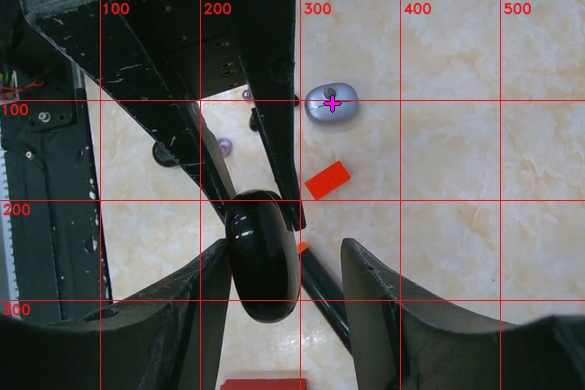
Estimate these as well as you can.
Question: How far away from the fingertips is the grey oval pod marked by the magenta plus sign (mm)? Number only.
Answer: 293

